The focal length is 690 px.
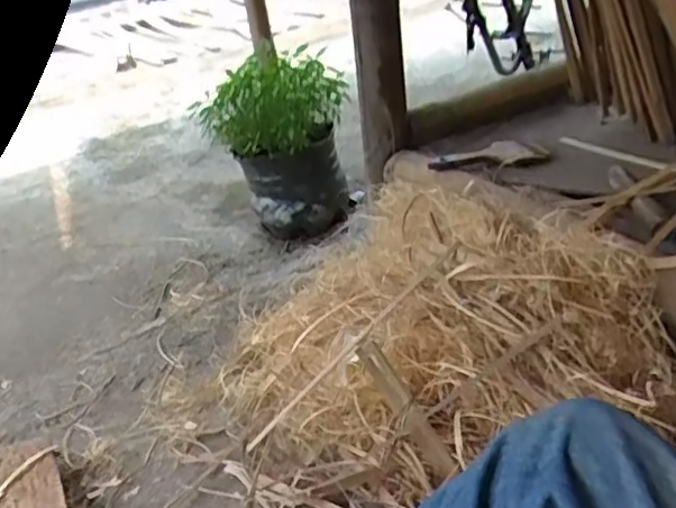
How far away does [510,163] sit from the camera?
4.060 ft

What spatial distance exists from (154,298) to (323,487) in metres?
0.71

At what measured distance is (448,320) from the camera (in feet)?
2.73

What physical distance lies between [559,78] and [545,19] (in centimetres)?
12.5

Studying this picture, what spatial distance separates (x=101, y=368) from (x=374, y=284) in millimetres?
490

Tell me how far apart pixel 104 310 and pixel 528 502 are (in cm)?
116.0

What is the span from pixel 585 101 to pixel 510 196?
0.36 meters

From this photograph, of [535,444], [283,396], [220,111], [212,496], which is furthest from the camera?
[220,111]

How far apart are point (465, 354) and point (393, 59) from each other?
0.67 meters

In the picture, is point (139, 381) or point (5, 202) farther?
point (5, 202)

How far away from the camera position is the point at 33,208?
2024 mm

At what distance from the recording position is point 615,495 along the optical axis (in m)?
0.43

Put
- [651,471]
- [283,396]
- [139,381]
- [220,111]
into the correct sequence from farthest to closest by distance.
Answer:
[220,111], [139,381], [283,396], [651,471]

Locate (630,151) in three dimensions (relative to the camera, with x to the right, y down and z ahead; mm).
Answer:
(497, -174, 1180)

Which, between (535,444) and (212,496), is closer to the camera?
(535,444)

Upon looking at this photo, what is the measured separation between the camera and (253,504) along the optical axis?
2.889ft

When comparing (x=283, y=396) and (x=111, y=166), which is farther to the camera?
(x=111, y=166)

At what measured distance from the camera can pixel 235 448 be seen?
0.96 meters

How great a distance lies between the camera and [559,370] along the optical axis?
0.74 metres

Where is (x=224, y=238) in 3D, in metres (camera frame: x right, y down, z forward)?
(-0.273, -0.036, 1.664)

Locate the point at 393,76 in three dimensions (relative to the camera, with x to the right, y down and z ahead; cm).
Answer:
(10.5, -33.4, 131.3)

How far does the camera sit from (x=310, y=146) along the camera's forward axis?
1.39m

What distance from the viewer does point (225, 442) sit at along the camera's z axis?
3.206 ft
